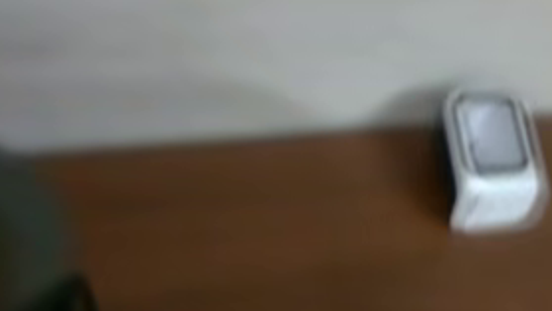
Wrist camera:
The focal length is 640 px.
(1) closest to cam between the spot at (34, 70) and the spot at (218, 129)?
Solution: The spot at (34, 70)
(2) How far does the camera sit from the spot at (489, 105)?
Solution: ~63.1 cm
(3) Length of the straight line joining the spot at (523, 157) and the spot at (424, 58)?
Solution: ~14.2 cm
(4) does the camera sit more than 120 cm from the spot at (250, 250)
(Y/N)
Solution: N
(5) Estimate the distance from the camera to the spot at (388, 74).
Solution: ~64.5 cm
